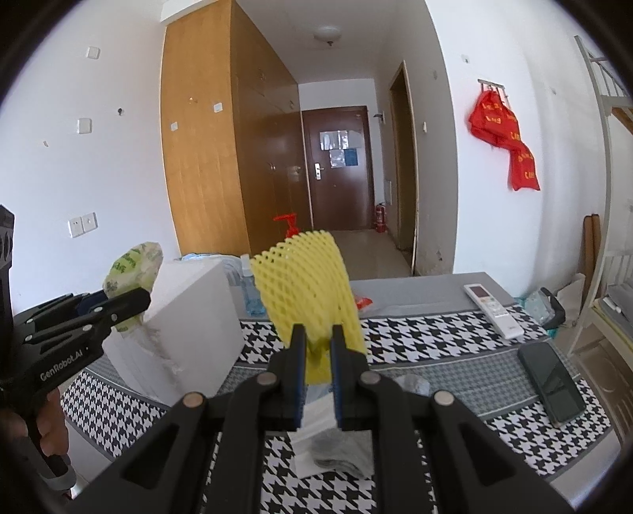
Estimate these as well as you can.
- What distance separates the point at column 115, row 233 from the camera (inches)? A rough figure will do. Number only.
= 38
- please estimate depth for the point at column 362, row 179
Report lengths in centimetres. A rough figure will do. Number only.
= 357
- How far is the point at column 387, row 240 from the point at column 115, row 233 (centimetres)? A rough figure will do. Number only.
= 309
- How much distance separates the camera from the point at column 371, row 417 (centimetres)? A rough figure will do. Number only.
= 6
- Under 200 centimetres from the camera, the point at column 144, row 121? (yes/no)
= yes
